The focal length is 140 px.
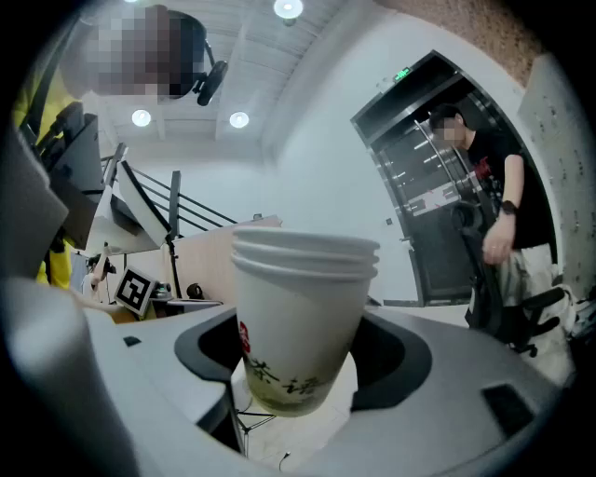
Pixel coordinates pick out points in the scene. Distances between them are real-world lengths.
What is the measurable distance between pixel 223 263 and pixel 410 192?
8.883 feet

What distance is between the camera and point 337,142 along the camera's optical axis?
2.252 meters

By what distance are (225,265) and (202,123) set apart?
4.948 m

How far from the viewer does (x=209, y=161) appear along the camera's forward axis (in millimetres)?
3596

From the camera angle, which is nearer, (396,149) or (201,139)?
(396,149)

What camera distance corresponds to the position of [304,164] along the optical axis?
10.200ft

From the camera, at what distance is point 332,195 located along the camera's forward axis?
101.28 inches

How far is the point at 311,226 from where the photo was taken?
319.6cm

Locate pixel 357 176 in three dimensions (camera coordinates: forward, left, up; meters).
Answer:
(2.096, -0.943, 0.988)

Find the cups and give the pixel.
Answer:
[300, 321]

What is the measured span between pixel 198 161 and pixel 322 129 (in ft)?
12.000

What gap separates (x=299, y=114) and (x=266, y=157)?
1970 mm

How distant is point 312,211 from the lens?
310.2 cm

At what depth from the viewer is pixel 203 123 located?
10.975ft

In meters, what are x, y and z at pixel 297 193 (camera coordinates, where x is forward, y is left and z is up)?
(3.453, 0.044, 1.105)

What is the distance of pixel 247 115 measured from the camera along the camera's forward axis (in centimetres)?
331.1

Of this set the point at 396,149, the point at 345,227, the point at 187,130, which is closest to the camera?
the point at 396,149

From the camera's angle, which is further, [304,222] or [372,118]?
[304,222]
